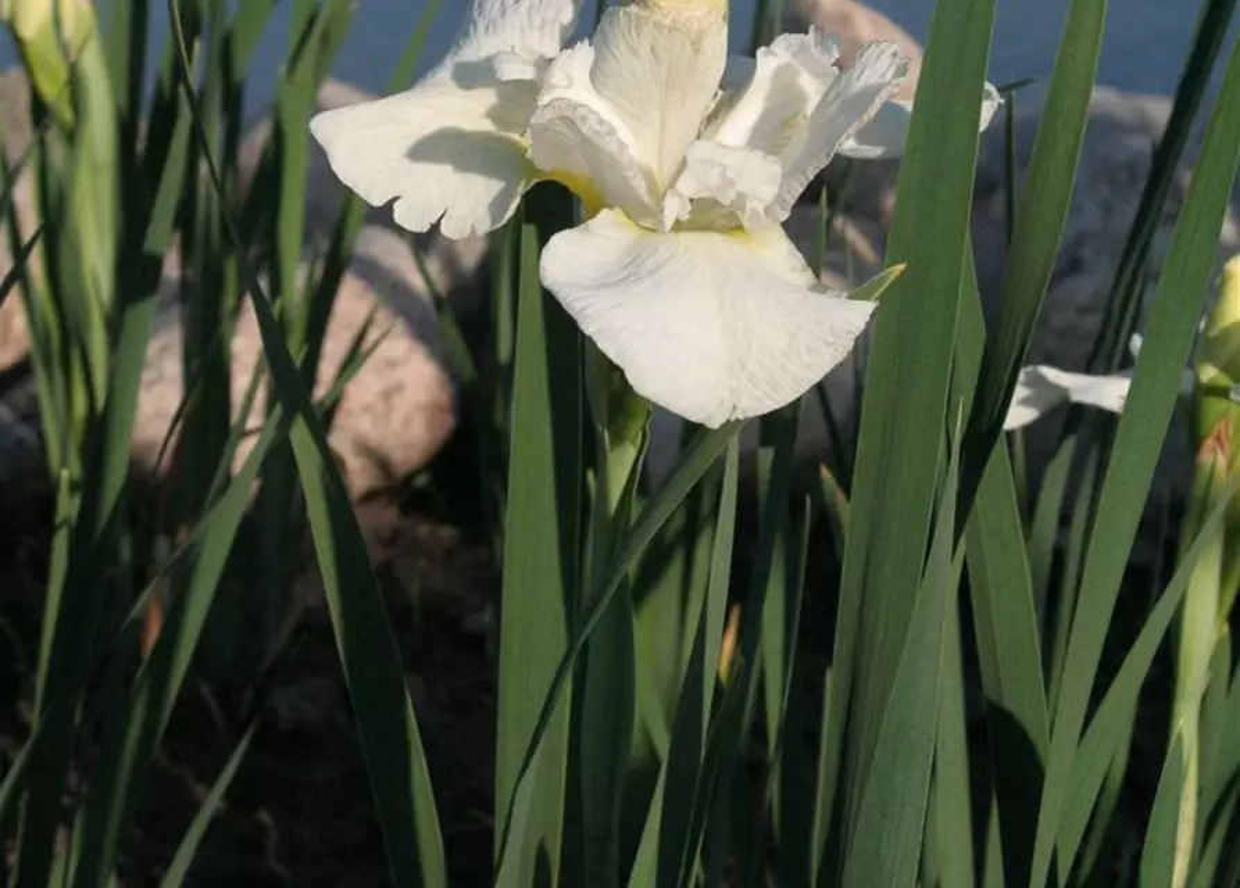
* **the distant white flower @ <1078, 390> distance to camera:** 474 millimeters
